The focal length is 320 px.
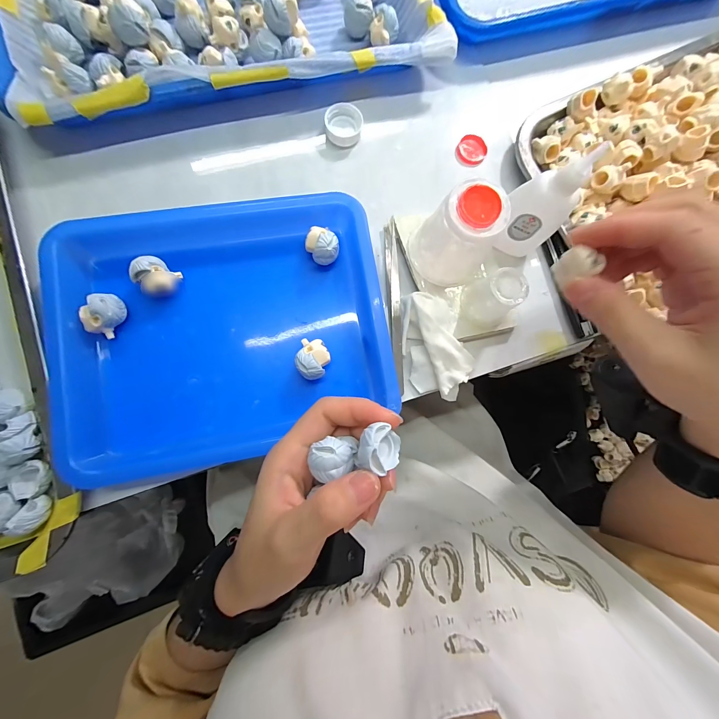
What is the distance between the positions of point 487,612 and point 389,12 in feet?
1.396

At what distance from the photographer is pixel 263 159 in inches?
10.07

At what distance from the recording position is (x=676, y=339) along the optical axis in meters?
0.144

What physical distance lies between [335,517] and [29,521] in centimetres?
19.9

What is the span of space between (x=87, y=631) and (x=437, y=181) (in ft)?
3.516

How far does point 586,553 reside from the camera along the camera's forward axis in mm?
225

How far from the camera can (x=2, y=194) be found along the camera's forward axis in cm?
22.1

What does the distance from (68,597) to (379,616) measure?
37.31 inches

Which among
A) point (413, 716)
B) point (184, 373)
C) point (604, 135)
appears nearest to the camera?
point (413, 716)

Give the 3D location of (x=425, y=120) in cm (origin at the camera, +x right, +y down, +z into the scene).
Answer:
(5.7, -20.6, 27.4)

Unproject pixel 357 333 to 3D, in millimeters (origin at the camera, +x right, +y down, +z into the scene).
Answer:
(-2, -20, 244)

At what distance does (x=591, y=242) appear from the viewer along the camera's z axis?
16.4cm

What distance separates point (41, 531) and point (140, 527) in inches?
28.37

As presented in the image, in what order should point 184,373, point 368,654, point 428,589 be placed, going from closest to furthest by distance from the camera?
point 368,654
point 428,589
point 184,373

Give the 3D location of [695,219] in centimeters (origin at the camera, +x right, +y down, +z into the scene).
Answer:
(14.5, -6.0, 13.7)

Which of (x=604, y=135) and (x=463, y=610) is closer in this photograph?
(x=463, y=610)

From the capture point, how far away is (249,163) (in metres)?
0.254

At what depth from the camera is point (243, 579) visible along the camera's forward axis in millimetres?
157

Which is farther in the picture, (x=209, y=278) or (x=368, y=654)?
(x=209, y=278)

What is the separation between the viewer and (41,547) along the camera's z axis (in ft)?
0.636

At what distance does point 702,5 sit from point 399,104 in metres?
0.351

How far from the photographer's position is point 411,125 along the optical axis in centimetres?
27.2

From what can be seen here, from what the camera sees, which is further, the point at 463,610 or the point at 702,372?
the point at 463,610
